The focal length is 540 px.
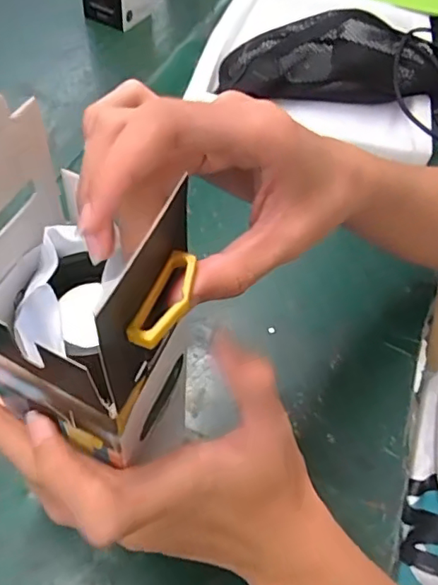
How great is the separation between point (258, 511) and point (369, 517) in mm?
165

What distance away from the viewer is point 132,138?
192mm

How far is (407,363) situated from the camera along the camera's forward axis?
1.557 feet

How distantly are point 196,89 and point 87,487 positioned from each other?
507 mm

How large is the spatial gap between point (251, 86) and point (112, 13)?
276 millimetres

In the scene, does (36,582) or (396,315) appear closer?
(36,582)

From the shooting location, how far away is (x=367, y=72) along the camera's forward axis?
0.62 m

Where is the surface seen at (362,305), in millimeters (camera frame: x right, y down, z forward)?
(134, 12, 496)

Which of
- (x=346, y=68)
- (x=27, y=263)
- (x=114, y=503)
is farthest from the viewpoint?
(x=346, y=68)

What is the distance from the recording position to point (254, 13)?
0.79 m

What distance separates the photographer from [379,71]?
61.3 cm

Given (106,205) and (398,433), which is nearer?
(106,205)

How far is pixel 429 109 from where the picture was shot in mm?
635

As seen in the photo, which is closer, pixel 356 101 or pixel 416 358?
pixel 416 358

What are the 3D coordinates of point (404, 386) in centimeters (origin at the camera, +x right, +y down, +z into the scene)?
(15.9, 7.9, 46.3)

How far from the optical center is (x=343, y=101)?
65.0 centimetres

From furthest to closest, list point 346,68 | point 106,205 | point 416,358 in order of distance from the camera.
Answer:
1. point 346,68
2. point 416,358
3. point 106,205

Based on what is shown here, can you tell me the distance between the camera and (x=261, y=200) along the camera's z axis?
0.772ft

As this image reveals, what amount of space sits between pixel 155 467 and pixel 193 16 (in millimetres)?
764

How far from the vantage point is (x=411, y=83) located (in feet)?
2.10

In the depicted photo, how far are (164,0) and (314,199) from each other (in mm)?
744

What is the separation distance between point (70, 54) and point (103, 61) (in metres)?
0.06

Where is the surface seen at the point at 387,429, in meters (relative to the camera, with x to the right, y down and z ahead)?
(0.136, 0.108, 0.438)
